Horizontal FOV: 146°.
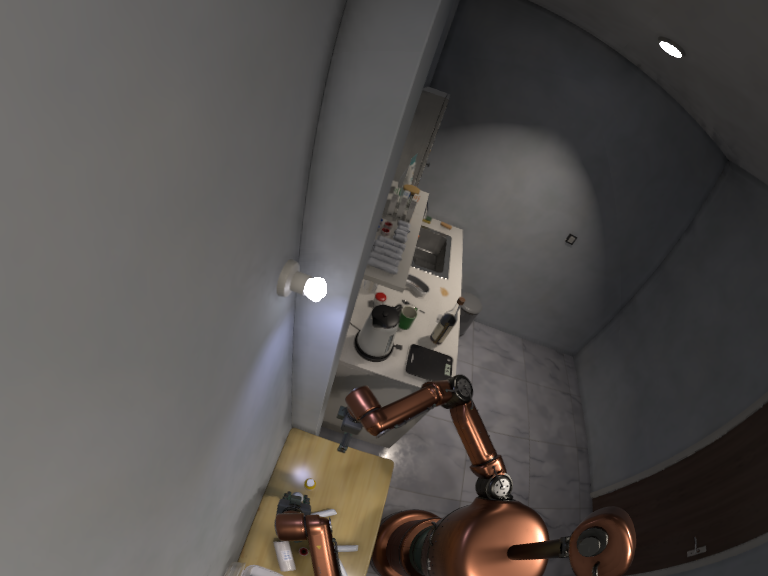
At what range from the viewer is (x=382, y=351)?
1259mm

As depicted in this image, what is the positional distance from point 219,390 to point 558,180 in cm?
235.9

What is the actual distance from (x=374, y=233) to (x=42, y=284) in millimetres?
515

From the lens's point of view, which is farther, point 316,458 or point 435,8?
point 316,458

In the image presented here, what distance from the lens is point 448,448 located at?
1960 millimetres

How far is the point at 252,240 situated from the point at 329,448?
40.49 inches

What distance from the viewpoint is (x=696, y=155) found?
51.14 inches

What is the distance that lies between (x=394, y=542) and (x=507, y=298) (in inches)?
88.79

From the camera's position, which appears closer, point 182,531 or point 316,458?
point 182,531

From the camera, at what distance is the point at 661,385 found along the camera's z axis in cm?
161.2

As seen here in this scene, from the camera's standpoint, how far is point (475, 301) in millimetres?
2595

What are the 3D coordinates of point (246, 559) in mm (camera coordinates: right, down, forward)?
(-475, 938, 661)

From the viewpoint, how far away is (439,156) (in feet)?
6.633

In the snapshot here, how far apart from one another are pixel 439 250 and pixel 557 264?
1.104 m

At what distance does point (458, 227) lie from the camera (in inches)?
93.01

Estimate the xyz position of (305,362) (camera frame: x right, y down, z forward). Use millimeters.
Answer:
(-197, 187, 725)

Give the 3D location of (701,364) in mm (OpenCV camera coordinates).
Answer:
(2331, 562, 1272)

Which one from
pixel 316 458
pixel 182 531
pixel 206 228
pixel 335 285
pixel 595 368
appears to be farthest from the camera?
pixel 595 368

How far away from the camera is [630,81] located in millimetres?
1226

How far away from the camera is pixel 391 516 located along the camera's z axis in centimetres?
141.1

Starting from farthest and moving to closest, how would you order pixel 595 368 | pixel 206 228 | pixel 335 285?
pixel 595 368 → pixel 335 285 → pixel 206 228

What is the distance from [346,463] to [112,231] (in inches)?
46.14

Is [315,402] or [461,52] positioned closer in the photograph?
[315,402]
